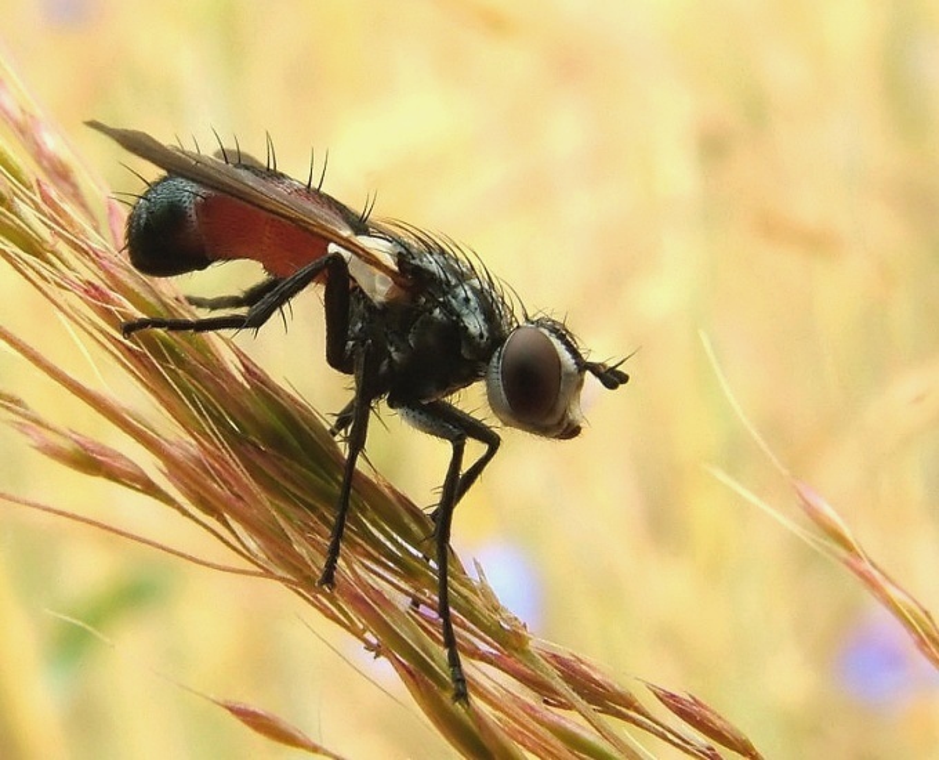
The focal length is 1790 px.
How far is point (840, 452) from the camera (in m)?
0.042
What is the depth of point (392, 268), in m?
0.035
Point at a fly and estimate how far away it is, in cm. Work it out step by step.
Pixel: (370, 317)
Opposite edges: (93, 122), (569, 437)
Size in the image = √((569 − 93)² + (437 − 122)²) = 571 px
True size ≈ 1.1 cm
Distance from the camera = focal length × true size / size in the image = 1790 × 1.1 / 571 = 3.4 cm
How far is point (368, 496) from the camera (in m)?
0.027
